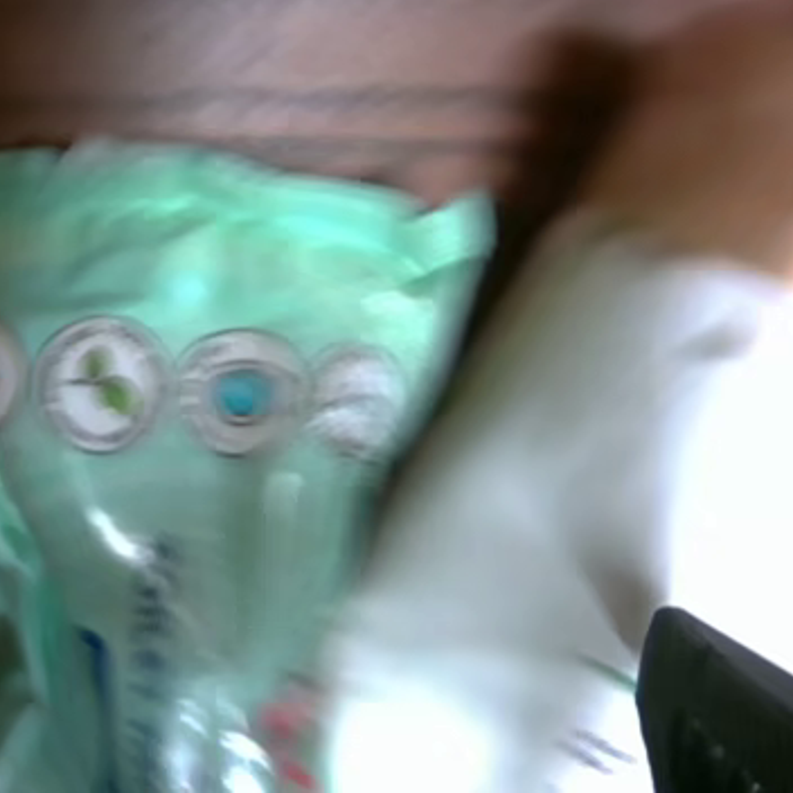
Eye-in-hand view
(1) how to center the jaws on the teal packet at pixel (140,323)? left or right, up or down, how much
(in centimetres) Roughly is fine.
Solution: Left by 2 cm and up by 4 cm
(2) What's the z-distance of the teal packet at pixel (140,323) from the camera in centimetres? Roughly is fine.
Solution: 8 cm
